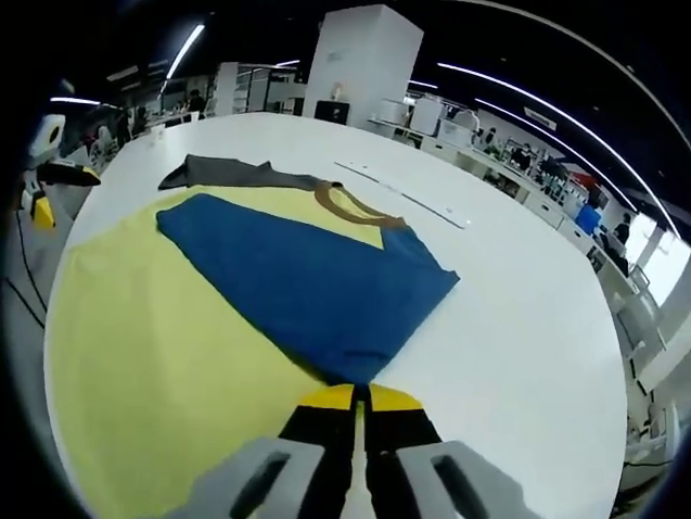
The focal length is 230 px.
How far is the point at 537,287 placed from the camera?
252 millimetres

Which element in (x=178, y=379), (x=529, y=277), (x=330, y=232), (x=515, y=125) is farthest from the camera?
(x=515, y=125)

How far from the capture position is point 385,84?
2.348m

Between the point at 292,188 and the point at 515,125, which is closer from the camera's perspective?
the point at 292,188

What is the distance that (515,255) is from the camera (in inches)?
12.23

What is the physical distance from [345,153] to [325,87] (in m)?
2.636

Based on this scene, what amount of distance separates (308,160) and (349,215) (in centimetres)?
24.9

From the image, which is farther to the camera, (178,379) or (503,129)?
(503,129)

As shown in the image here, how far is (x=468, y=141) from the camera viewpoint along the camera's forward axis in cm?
191.1

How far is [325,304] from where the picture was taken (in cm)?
16.5

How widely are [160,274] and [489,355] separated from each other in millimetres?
296

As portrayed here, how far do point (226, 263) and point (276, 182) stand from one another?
185 mm

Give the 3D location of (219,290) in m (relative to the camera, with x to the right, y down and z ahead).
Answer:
(-0.098, 0.022, 0.158)

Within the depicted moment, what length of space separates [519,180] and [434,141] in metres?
0.944

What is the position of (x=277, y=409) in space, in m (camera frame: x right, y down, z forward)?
(-0.039, 0.082, 0.103)

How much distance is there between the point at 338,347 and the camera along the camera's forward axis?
0.138 metres

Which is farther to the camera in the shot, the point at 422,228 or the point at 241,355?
the point at 422,228

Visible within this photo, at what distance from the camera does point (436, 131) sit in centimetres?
198.6

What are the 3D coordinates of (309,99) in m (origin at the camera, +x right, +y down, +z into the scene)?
(-0.510, -2.196, 2.550)

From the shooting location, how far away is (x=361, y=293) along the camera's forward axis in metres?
0.179

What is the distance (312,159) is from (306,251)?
0.336 m

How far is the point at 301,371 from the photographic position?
0.408 ft

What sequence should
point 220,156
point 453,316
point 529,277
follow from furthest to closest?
point 220,156 → point 529,277 → point 453,316
